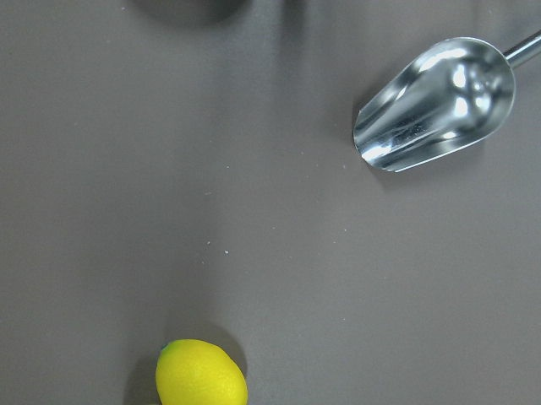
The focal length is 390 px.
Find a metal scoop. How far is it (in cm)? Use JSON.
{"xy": [451, 97], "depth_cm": 36.7}
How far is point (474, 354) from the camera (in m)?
0.386
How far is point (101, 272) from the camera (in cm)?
37.3
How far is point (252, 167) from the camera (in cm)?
38.4
